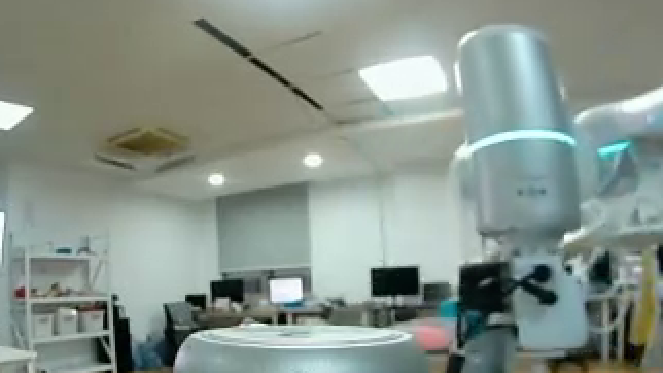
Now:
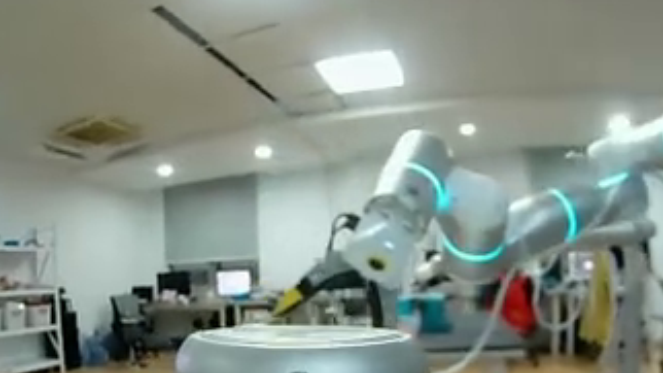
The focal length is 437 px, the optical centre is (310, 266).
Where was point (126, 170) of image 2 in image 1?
[177, 180]
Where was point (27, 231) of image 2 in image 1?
[80, 240]
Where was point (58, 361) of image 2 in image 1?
[110, 366]
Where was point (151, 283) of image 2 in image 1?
[204, 291]
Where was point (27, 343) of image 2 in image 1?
[80, 347]
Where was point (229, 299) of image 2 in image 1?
[282, 307]
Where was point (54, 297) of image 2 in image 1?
[107, 304]
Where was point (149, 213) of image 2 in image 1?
[202, 222]
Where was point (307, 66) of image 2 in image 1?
[352, 74]
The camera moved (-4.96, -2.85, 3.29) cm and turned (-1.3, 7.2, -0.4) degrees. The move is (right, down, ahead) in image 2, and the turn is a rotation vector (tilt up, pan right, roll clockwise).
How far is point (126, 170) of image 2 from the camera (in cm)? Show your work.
Match in image 1: (177, 180)
Lens distortion: too large to triangulate
Depth ≈ 500.4 cm
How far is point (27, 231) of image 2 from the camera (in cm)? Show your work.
Match in image 1: (80, 240)
Lens distortion: too large to triangulate
Depth ≈ 430.8 cm
